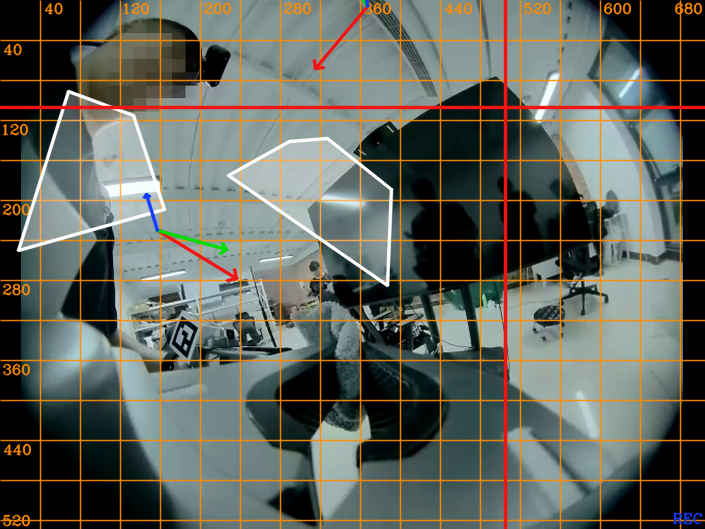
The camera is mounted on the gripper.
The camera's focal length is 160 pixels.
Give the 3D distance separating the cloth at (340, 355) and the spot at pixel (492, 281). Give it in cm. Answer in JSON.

{"answer_cm": 309.9}

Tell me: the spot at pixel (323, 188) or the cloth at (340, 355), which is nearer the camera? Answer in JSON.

{"answer": "cloth at (340, 355)"}

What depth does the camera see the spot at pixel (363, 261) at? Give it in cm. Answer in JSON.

{"answer_cm": 80.6}

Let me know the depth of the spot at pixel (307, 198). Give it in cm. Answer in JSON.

{"answer_cm": 296.7}

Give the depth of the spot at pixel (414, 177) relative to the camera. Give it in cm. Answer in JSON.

{"answer_cm": 56.9}

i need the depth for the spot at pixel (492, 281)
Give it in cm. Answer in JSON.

{"answer_cm": 211.6}

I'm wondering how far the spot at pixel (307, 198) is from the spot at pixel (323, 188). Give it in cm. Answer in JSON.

{"answer_cm": 42.3}

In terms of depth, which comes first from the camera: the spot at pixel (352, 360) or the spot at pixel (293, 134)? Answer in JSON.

{"answer": "spot at pixel (352, 360)"}

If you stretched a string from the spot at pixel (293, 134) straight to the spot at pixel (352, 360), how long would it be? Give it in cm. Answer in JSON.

{"answer_cm": 224.1}

